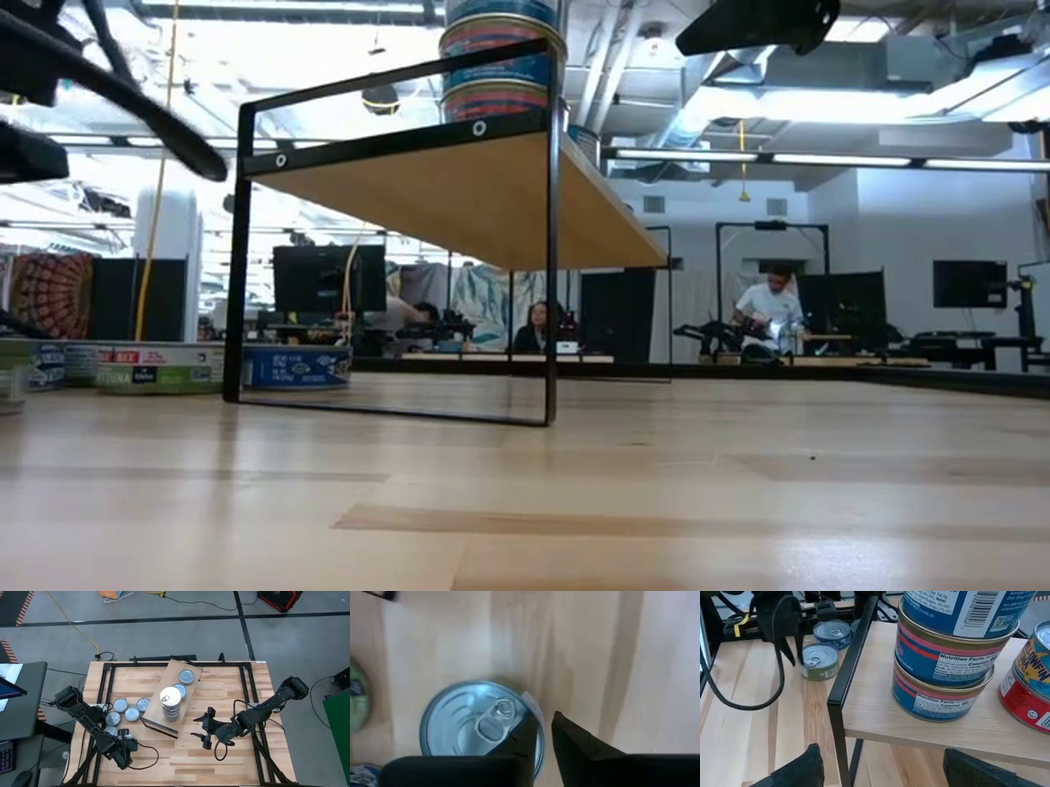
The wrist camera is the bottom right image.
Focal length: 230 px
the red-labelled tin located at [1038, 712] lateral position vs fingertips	right: 133 mm
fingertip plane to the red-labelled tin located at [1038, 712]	79 mm
